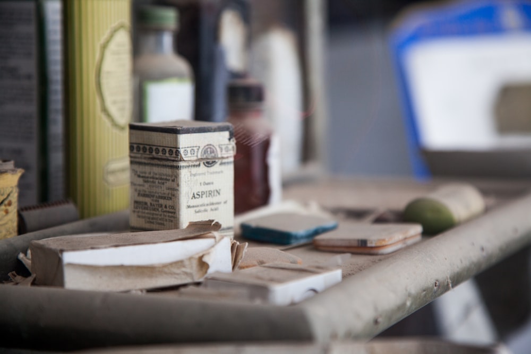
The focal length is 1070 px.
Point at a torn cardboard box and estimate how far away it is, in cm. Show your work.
Pixel: (133, 258)
Endpoints: (31, 266), (243, 250)
Apparent size = sqrt((243 - 31)**2 + (266 - 250)**2) = 213 px
Physical size ~ 12.4 cm
Distance = focal length * physical size / apparent size = 1070 * 12.4 / 213 = 62.3 cm
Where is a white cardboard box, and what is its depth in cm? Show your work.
Pixel: (275, 282)
Endpoints: (203, 284), (340, 280)
Apparent size = sqrt((340 - 203)**2 + (284 - 280)**2) = 137 px
Physical size ~ 7.7 cm
Distance = focal length * physical size / apparent size = 1070 * 7.7 / 137 = 60.1 cm
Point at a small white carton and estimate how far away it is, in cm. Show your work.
Pixel: (181, 174)
Endpoints: (161, 229), (202, 121)
Apparent size = sqrt((202 - 161)**2 + (229 - 121)**2) = 116 px
Physical size ~ 7.6 cm
Distance = focal length * physical size / apparent size = 1070 * 7.6 / 116 = 70.1 cm
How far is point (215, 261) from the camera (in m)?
0.64
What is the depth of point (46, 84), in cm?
84.9
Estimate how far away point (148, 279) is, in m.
0.63
